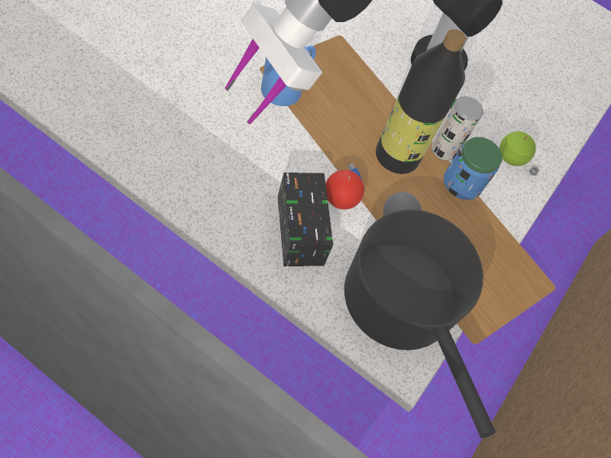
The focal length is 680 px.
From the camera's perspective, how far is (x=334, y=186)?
3.829ft

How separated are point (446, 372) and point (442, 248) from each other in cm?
80.5

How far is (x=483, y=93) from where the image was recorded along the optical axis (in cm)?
140.6

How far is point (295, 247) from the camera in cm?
108.2

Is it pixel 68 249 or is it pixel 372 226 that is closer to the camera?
pixel 68 249

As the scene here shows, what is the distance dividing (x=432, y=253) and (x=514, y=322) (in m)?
0.90

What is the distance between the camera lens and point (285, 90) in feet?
4.14

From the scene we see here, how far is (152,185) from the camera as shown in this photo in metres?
1.18

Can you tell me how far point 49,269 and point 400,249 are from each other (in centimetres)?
59.0

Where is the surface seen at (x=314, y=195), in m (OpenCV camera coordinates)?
(0.014, -0.055, 1.123)

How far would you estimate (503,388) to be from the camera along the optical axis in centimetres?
186.4

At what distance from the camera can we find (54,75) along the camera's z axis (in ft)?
4.10

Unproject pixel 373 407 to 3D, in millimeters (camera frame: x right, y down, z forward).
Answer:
(176, 465, 1778)

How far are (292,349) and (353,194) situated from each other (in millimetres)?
763

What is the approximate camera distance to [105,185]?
1961 mm

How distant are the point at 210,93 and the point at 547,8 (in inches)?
32.44

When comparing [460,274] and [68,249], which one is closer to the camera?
[68,249]

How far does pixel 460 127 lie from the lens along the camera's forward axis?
1.21 m

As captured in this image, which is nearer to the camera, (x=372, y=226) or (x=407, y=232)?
(x=372, y=226)

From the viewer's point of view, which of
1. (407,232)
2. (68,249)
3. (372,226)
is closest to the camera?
(68,249)

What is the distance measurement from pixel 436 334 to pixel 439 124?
36.9 cm

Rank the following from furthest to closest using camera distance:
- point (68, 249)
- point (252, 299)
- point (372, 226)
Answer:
point (252, 299), point (372, 226), point (68, 249)

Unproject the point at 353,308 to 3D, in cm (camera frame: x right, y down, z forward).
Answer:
(7.8, 12.8, 109.4)
